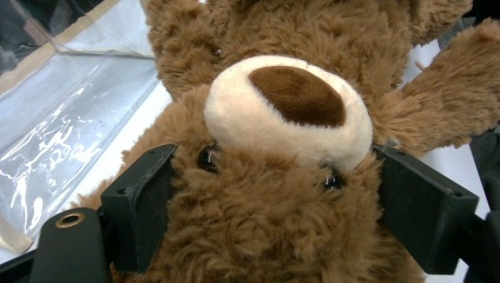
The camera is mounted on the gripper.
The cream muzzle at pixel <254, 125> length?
approximately 5.5cm
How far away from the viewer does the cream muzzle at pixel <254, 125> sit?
approximately 8.0cm
